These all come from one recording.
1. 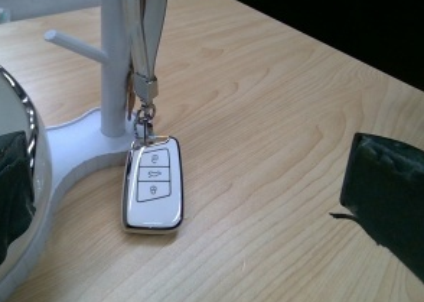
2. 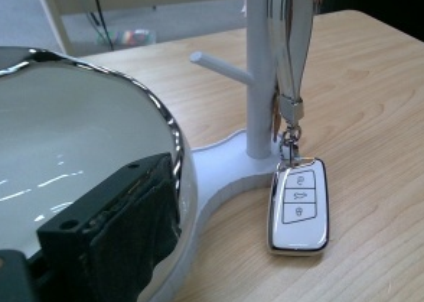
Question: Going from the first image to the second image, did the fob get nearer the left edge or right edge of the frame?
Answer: right edge

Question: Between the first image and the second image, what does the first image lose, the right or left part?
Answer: left

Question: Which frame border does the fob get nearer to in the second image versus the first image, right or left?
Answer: right

